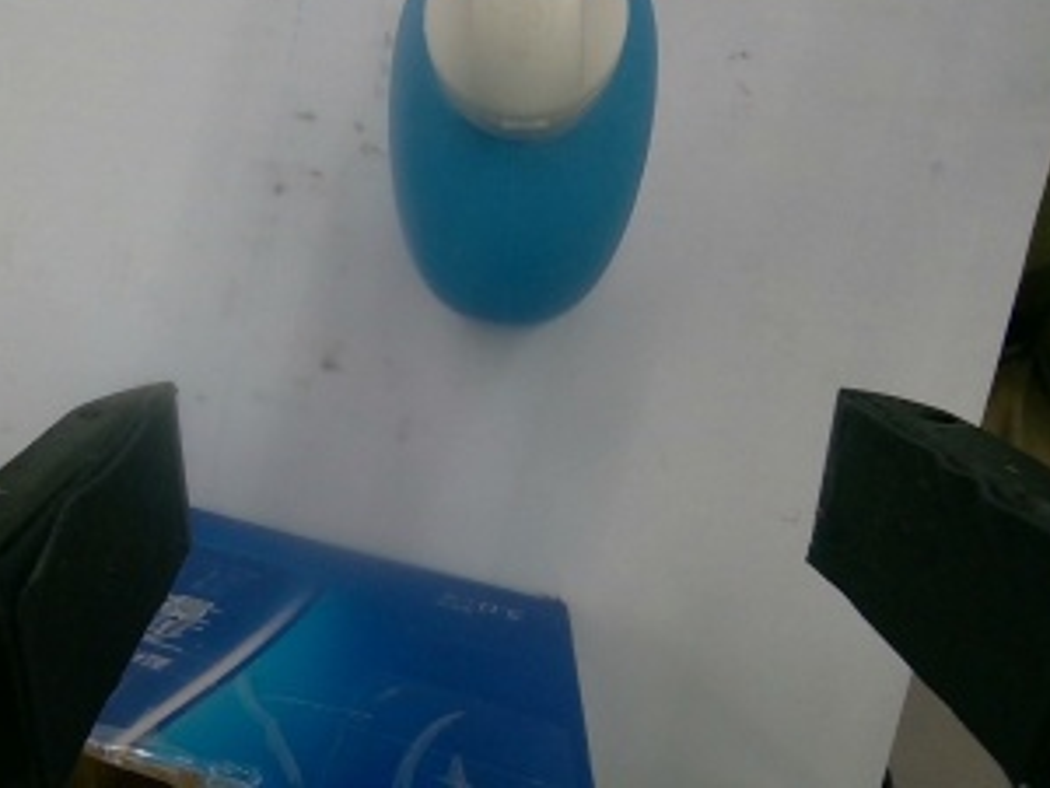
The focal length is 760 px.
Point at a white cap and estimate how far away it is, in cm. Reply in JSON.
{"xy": [530, 5], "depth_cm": 11.7}
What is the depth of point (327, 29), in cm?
31.2
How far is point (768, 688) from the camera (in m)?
0.307
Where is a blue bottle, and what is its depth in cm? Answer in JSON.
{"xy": [523, 61], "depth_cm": 12.0}
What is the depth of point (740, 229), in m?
0.299
